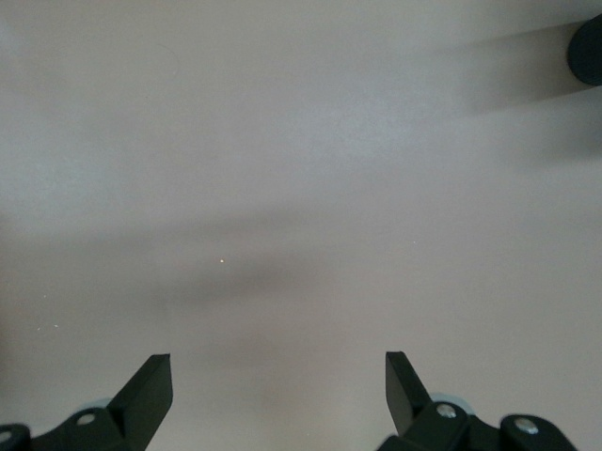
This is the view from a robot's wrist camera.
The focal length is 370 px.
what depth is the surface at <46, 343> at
0.623m
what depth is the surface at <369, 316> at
0.602m
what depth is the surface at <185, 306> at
0.606m
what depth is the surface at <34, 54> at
0.546m
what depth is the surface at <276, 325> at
0.608m
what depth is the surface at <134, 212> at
0.582m
